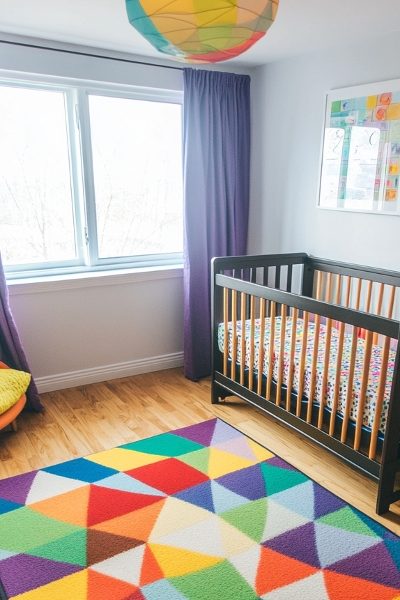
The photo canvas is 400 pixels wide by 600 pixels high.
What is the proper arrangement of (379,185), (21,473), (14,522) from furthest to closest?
(379,185)
(21,473)
(14,522)

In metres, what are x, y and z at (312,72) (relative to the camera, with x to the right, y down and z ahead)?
(0.72, -1.46, 3.25)

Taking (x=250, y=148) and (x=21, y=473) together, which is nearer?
(x=21, y=473)

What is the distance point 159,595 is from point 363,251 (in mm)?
2238

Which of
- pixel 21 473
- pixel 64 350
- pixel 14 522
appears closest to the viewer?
pixel 14 522

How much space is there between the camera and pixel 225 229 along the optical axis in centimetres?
371

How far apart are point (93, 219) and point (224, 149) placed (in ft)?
3.55

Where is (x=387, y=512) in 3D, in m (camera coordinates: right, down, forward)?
(0.82, 0.93, 2.06)

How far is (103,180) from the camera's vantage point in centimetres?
345

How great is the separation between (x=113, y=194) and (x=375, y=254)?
5.97 ft

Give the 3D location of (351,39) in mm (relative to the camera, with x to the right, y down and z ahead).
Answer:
(875, -1495, 2928)

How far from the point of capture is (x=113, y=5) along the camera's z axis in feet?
7.89

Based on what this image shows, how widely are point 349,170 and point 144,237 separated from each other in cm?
152

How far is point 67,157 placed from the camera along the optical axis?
3328 millimetres

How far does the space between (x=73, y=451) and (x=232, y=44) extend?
6.91 feet

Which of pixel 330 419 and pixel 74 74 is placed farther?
pixel 74 74

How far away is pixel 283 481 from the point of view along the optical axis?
2266 millimetres

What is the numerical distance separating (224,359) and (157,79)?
1952mm

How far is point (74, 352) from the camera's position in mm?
3414

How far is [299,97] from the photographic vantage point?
3365 mm

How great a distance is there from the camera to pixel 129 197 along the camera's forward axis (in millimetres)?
3578

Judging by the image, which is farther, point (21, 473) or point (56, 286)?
point (56, 286)

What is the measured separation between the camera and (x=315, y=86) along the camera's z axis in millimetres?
3238
